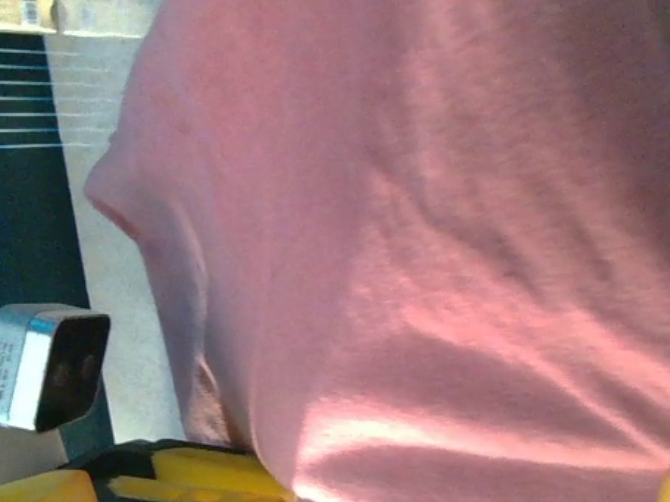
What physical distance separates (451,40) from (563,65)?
0.092ft

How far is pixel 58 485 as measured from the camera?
8.6 cm

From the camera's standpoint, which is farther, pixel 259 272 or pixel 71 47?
pixel 71 47

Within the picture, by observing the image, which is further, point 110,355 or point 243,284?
point 110,355

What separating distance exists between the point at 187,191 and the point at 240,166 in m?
0.046

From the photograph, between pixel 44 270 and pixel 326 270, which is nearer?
pixel 326 270

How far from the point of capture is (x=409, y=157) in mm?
136

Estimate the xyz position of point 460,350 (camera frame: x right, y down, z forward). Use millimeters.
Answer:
(28, 22, 126)

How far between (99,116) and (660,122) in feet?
1.522

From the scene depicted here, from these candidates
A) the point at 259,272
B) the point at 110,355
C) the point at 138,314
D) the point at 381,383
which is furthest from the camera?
the point at 110,355

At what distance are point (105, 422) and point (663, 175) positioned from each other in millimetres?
758

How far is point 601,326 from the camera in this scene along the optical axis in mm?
96

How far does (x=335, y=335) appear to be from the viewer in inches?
6.43

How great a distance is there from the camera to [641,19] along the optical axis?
0.292 feet

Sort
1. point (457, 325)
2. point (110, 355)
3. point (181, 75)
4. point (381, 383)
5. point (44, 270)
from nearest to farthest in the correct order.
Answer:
point (457, 325), point (381, 383), point (181, 75), point (110, 355), point (44, 270)

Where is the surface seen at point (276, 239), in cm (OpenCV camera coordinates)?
(-1.9, -0.3, 19.5)

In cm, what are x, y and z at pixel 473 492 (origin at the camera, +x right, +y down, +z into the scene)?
(3.4, 5.8, 13.4)

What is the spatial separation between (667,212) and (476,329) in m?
0.047

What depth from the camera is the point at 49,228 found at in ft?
2.361

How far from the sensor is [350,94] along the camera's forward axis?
0.153m

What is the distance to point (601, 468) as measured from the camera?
0.345 feet

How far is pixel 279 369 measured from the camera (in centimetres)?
19.6

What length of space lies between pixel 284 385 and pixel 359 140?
8.8 centimetres
